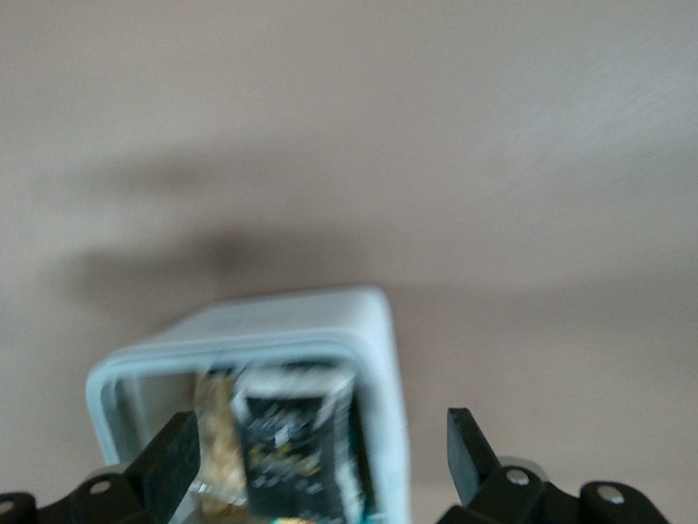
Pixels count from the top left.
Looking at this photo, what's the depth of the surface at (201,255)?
31.4 centimeters

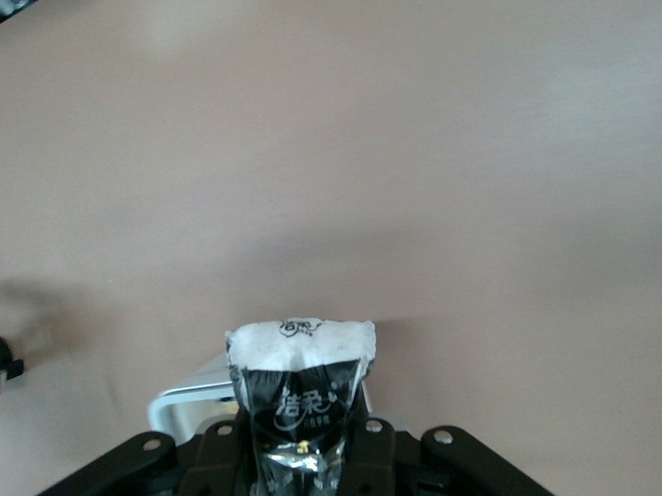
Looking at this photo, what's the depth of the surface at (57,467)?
53.7 centimeters

